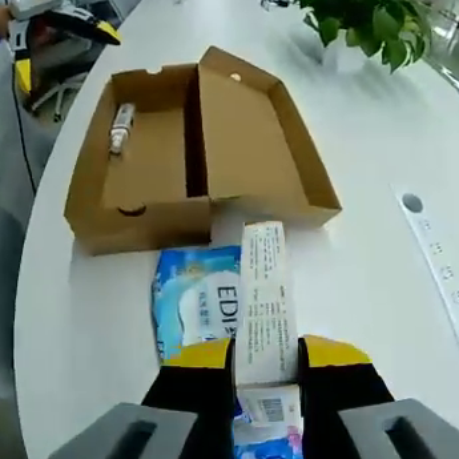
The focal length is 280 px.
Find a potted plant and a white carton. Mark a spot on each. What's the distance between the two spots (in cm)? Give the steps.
Potted plant: pixel (359, 8), depth: about 46.8 cm
White carton: pixel (268, 337), depth: about 11.4 cm
Gap across the image: about 54.7 cm
Depth gap = 46.8 - 11.4 = 35.4 cm
Straight-line distance = sqrt(gap across the image^2 + depth gap^2) = sqrt(54.7^2 + 35.4^2) = 65.2 cm
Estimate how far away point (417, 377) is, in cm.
26.1
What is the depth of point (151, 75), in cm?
39.9
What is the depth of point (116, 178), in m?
0.364
